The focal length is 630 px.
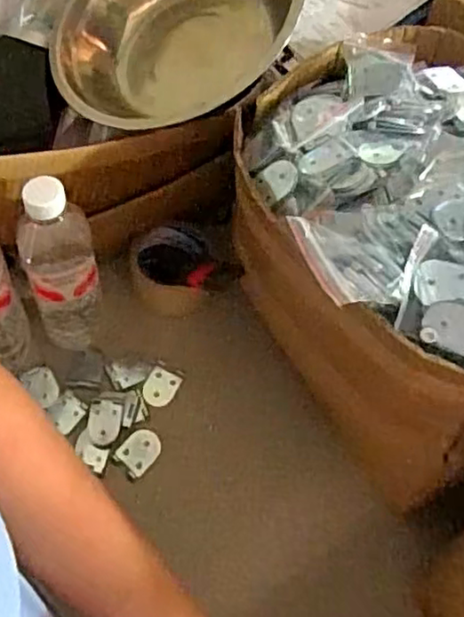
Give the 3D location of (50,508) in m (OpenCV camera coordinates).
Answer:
(-0.112, 0.119, 0.406)

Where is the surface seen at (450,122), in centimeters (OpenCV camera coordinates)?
(17.2, -14.8, 49.1)

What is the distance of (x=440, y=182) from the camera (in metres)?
0.437

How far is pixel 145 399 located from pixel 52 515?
231mm

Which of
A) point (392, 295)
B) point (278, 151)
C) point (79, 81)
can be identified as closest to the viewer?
point (392, 295)

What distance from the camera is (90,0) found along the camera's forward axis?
21.32 inches

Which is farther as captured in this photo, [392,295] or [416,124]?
[416,124]

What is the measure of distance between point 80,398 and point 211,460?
0.140 m

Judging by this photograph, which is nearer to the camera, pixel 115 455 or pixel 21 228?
pixel 21 228

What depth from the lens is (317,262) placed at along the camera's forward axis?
0.390 m

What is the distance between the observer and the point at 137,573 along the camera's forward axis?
1.312 ft

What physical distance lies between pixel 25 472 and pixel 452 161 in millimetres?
353

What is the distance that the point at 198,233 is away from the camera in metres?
0.686

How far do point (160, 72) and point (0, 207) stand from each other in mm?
225

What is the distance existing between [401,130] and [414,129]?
1.1 centimetres

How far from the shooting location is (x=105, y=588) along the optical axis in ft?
1.311

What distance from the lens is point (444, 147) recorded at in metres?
0.450

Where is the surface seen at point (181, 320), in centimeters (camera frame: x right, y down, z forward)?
(-5.4, 1.0, 67.2)

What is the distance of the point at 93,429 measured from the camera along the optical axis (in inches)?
23.75

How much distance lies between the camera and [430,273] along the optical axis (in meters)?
0.423

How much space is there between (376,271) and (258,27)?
31.8cm

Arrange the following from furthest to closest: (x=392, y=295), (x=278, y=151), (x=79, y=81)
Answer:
(x=79, y=81)
(x=278, y=151)
(x=392, y=295)

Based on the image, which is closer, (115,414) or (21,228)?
(21,228)
